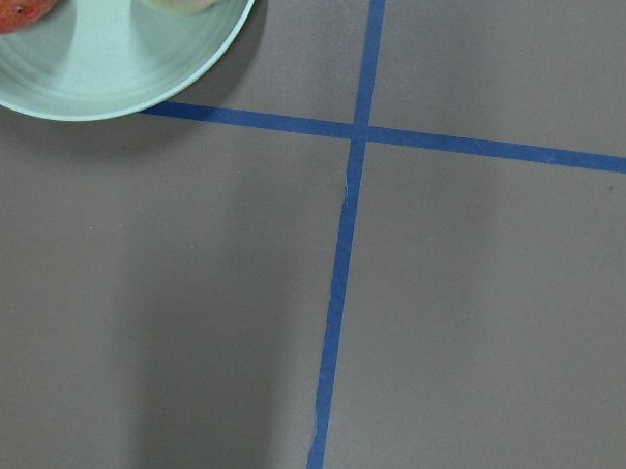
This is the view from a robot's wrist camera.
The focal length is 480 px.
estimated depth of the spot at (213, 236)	31 centimeters
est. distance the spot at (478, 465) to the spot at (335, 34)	29 centimeters
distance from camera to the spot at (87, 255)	31 centimeters
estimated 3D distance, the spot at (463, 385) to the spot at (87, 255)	26 centimeters
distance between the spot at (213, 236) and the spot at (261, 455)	15 centimeters
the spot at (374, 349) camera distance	31 centimeters
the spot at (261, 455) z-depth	31 centimeters
